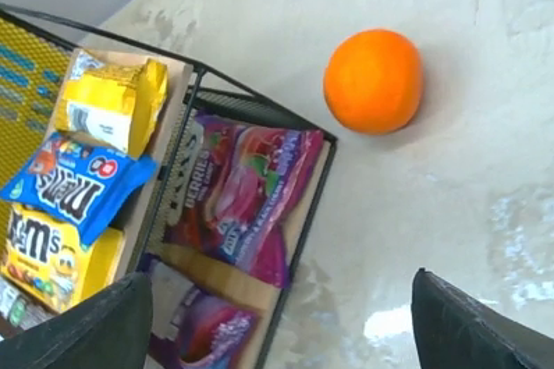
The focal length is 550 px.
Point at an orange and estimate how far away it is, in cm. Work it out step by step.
Pixel: (373, 81)
Edge pixels: (373, 29), (373, 132)
Apparent size = 132 − 29 = 103 px
Actual size ≈ 7.2 cm
Depth = focal length × actual size / apparent size = 550 × 7.2 / 103 = 38.4 cm
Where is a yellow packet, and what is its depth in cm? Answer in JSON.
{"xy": [110, 102], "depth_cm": 33.6}
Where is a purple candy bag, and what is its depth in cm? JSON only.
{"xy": [199, 336], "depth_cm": 45.4}
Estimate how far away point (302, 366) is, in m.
0.44
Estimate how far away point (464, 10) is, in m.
0.42
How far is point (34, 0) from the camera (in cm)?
71.4
